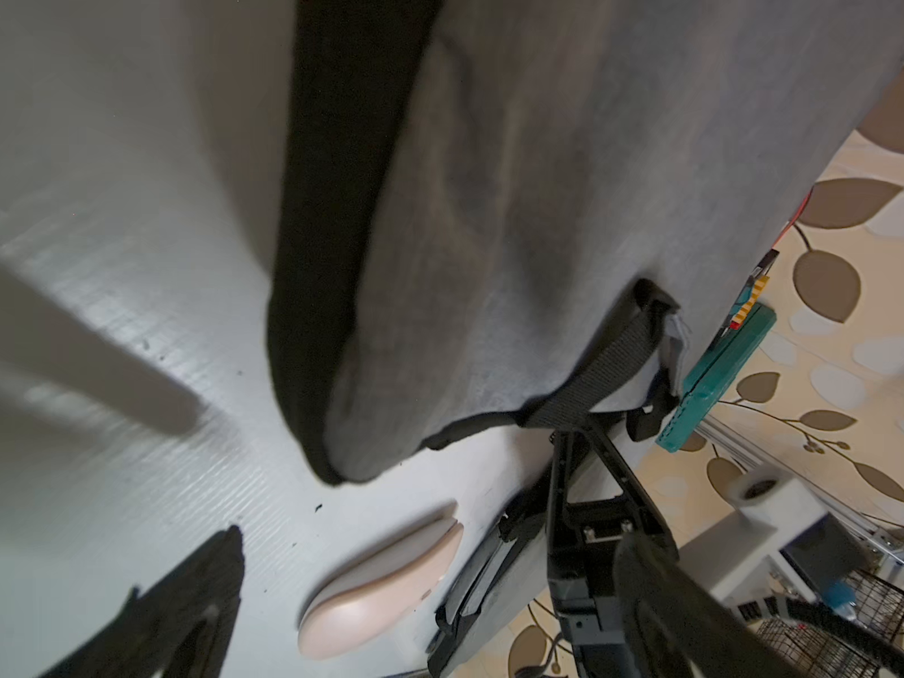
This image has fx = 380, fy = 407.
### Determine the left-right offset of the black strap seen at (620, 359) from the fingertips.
right by 7.4 centimetres

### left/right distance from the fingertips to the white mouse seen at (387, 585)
left by 2.2 centimetres

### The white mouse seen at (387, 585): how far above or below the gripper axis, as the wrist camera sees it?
down by 10.7 centimetres

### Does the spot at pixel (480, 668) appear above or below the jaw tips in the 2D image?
below

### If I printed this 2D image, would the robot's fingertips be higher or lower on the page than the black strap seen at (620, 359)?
lower

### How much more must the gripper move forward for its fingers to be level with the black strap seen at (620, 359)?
around 6.6 centimetres

